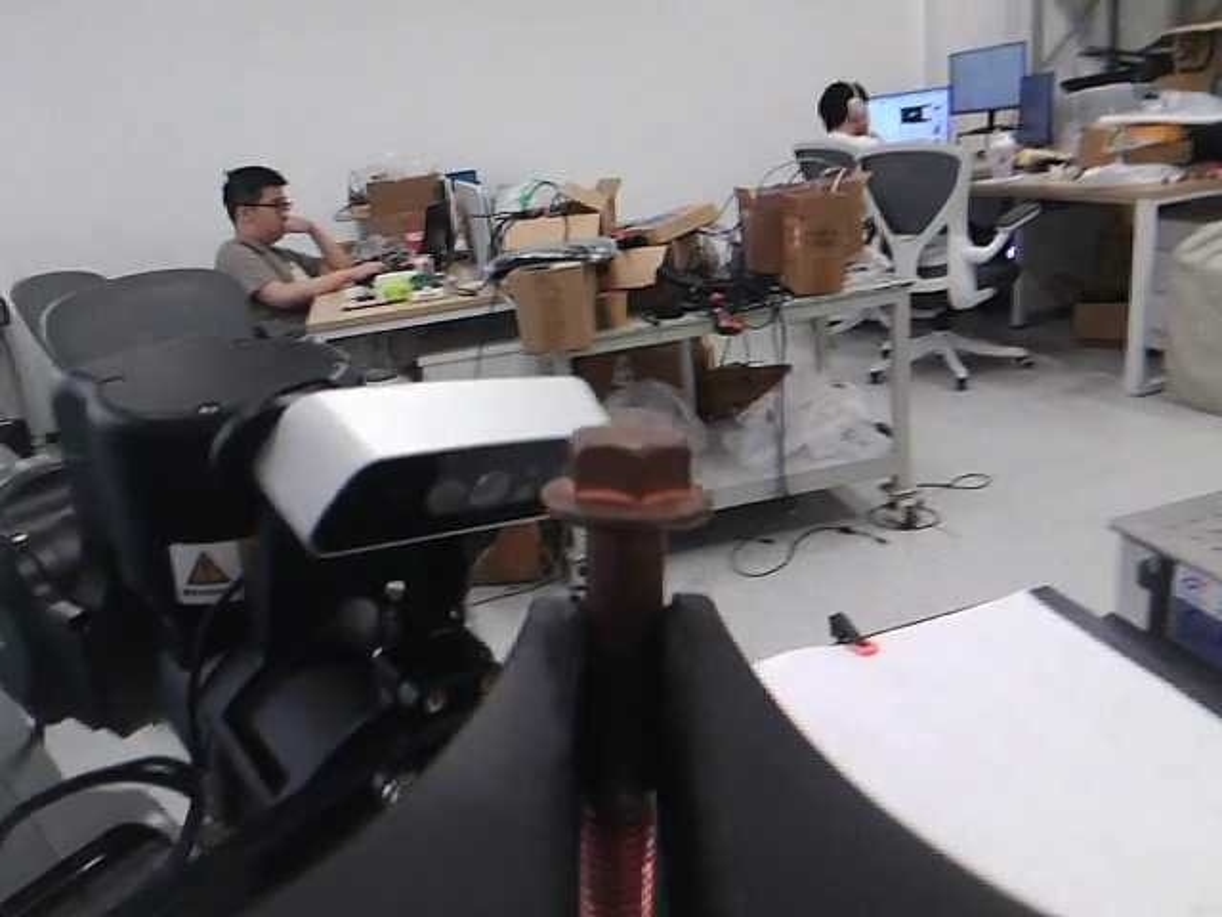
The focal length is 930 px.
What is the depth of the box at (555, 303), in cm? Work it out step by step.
Actual size ≈ 20.0 cm
Endpoints: (551, 266), (562, 350)
Size in the image = sqrt((562 - 551)^2 + (350 - 266)^2) = 85 px
Distance from the camera = focal length * actual size / size in the image = 930 * 20.0 / 85 = 218.8 cm
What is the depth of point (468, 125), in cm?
396.2
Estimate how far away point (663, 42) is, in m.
4.13
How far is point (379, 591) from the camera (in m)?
0.20
